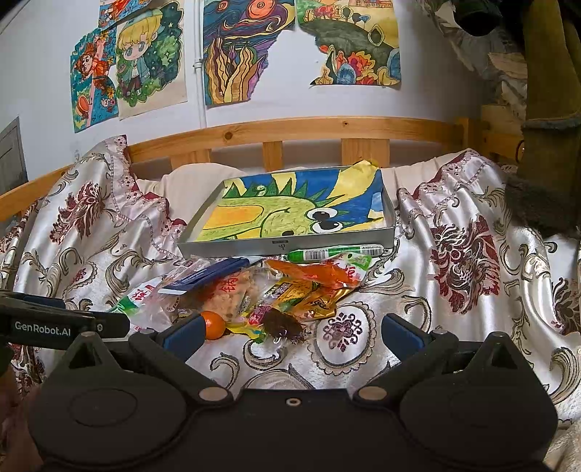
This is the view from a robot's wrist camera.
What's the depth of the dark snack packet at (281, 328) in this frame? 254 millimeters from the camera.
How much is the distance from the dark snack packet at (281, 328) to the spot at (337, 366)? Looks like 71 millimeters.
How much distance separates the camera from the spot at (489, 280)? It's about 218 millimeters away.
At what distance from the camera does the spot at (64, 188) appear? Looks like 421 millimeters.
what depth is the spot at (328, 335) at Around 233 millimeters.
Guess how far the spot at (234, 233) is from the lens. It's 487 millimeters away.
